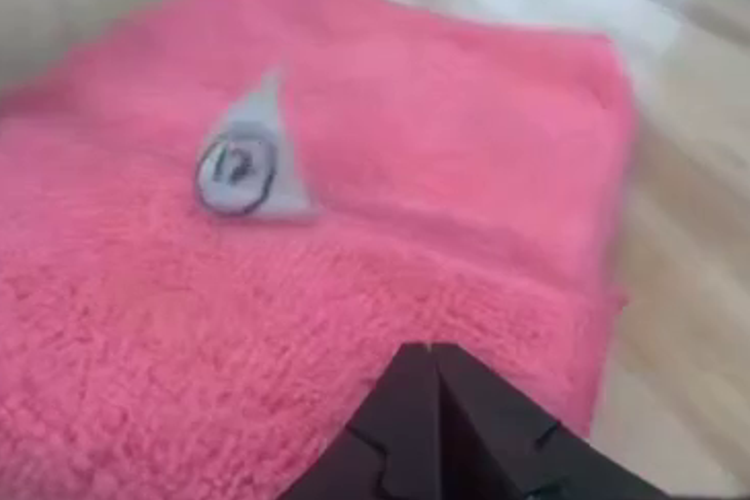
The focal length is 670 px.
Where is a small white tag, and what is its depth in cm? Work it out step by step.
Location: (247, 175)
Edge pixels: (198, 166), (290, 143)
Span in the image = sqrt((290 - 198)^2 + (166 - 143)^2) = 95 px
Physical span ≈ 2.1 cm
Depth = focal length * physical span / span in the image = 670 * 2.1 / 95 = 14.8 cm
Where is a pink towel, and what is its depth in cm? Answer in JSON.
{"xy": [105, 348], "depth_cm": 11.1}
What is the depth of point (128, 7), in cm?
24.4
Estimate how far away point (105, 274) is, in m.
0.124
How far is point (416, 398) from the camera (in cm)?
8.3
